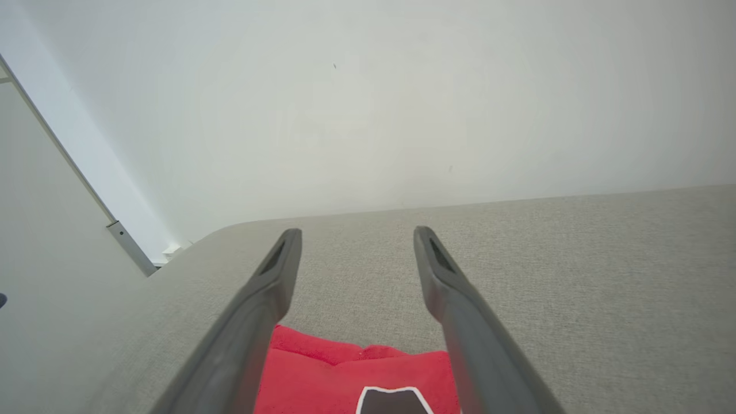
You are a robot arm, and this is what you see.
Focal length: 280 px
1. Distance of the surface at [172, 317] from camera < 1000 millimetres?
Yes
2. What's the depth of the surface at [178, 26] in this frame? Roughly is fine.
641 millimetres
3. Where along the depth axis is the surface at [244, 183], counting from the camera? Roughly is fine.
825 millimetres
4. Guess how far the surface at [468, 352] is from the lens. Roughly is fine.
66 millimetres
